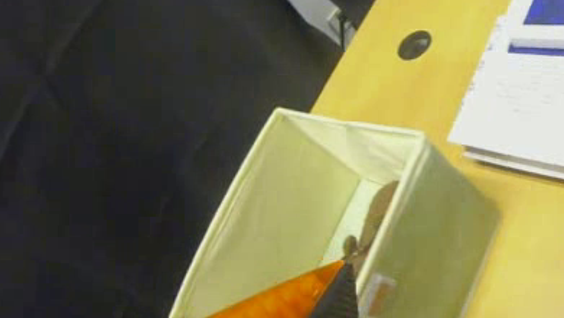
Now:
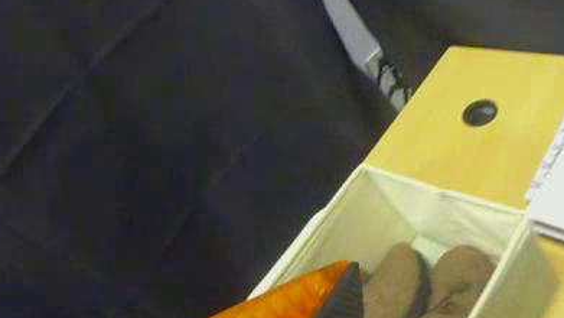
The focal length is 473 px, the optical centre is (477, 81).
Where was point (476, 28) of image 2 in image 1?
out of view
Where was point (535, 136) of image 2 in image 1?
[467, 59]
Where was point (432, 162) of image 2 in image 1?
[372, 102]
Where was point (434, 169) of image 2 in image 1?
[373, 109]
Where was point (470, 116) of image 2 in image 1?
[406, 50]
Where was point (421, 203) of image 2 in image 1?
[339, 140]
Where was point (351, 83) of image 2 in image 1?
[306, 42]
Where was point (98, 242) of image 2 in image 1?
[89, 240]
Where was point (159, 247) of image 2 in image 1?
[148, 236]
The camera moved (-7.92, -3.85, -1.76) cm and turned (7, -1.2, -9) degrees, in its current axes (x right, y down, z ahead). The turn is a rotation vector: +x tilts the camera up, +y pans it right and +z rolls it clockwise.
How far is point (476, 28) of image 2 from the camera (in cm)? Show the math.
Match in image 1: out of view, so can't triangulate
Estimated depth ≈ 89.2 cm
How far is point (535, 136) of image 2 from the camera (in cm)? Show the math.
Match in image 1: (467, 59)
Lens distortion: too large to triangulate
Estimated depth ≈ 65.0 cm
